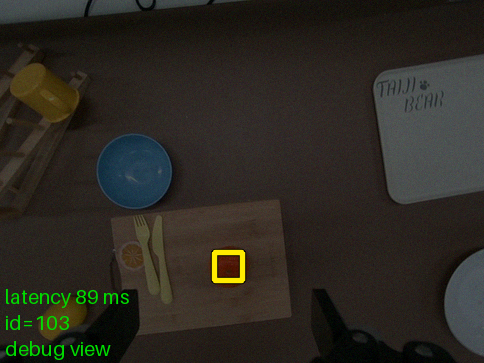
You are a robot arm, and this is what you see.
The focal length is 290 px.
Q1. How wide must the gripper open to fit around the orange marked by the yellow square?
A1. 7.2 cm.

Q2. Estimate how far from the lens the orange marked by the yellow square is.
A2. 51.6 cm.

